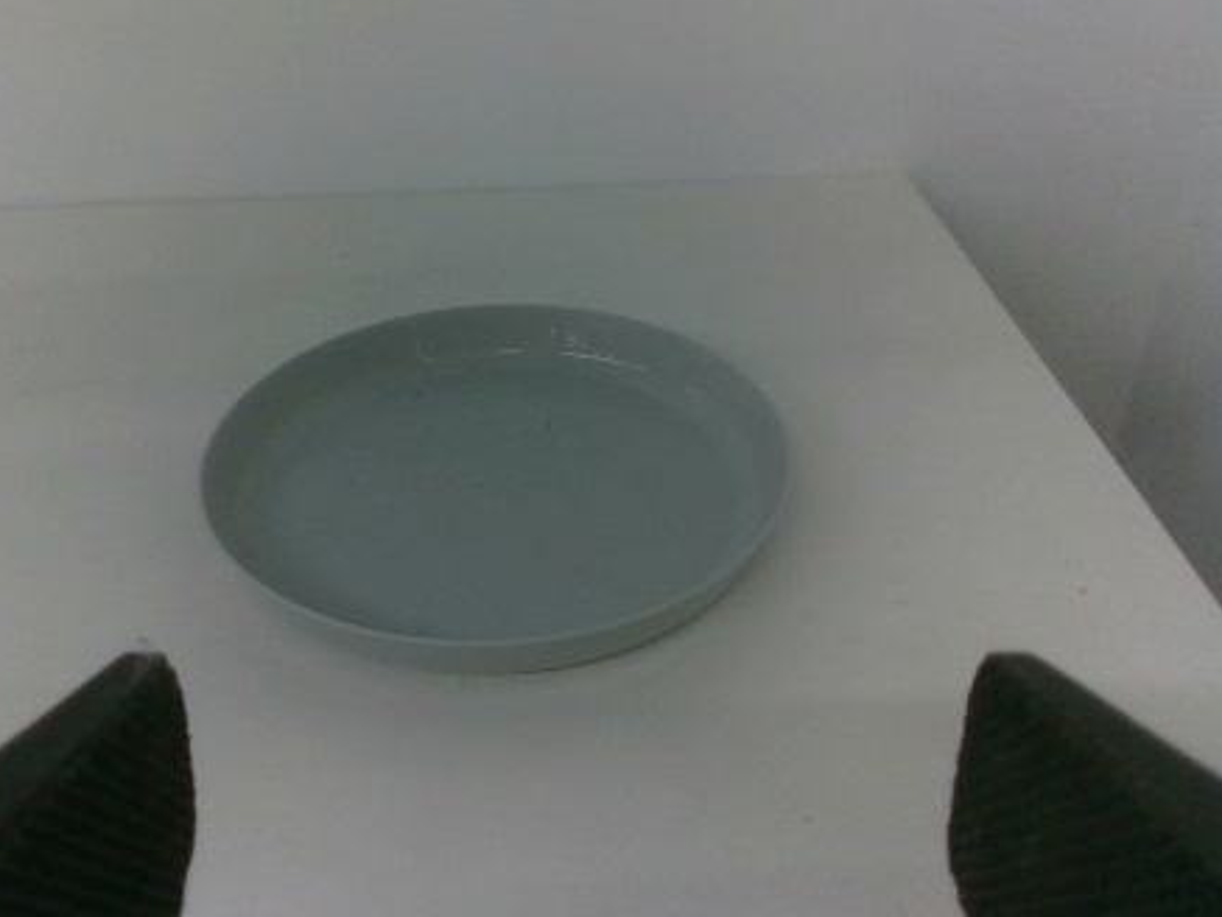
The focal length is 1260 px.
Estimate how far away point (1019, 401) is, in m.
0.45
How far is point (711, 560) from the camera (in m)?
0.37
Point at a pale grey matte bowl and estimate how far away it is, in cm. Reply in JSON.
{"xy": [496, 473], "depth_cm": 41.1}
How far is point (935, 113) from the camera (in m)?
0.61
